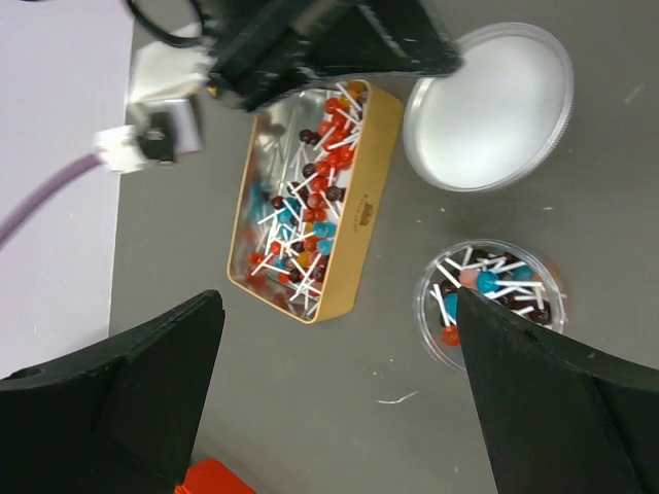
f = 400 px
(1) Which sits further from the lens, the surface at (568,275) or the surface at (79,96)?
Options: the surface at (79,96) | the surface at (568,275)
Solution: the surface at (79,96)
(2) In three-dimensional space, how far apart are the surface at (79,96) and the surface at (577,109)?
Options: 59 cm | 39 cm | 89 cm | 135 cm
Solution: 59 cm
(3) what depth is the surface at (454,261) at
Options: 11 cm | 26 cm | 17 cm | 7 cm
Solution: 26 cm
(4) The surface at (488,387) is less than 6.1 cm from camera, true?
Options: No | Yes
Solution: No
